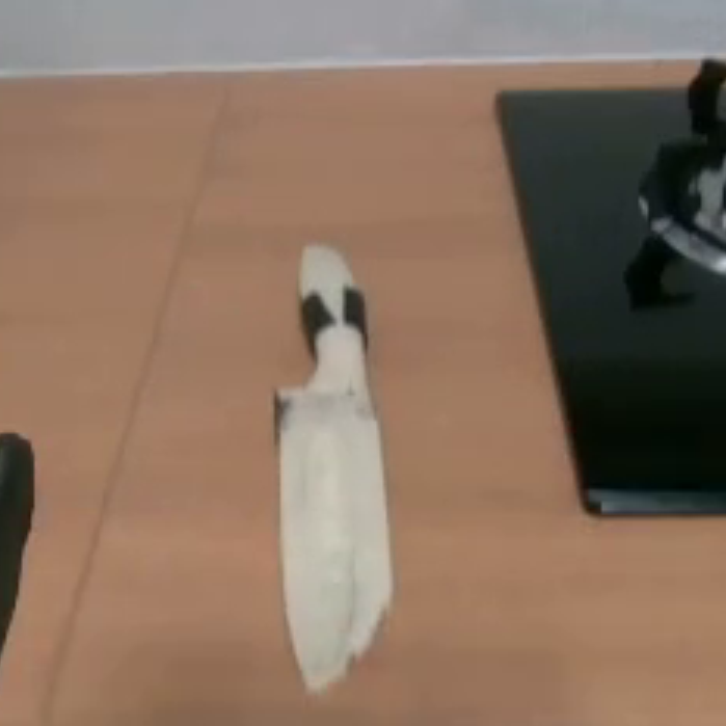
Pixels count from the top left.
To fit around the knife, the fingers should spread 43 millimeters.
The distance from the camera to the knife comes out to 405 millimeters.
